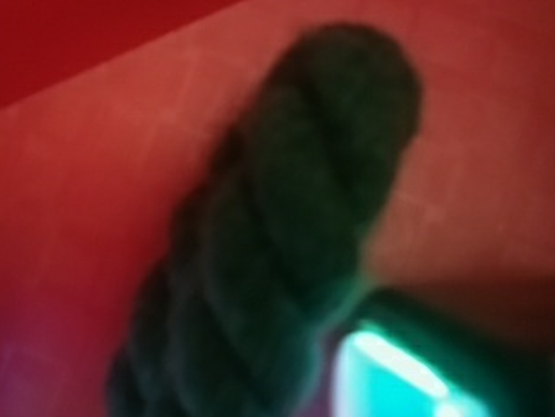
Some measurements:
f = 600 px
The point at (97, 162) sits 2.7 in from the camera.
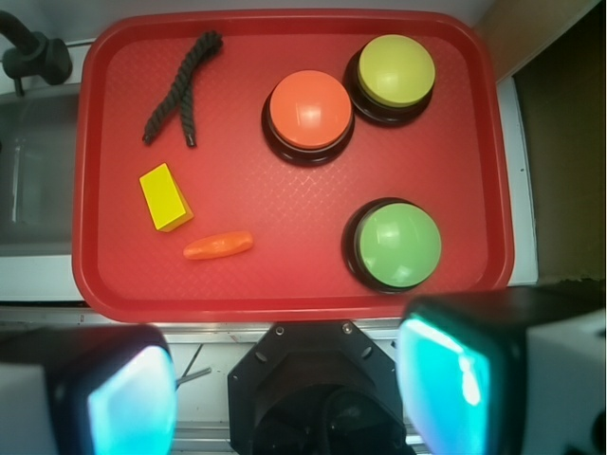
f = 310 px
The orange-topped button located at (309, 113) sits 10.4 in from the camera.
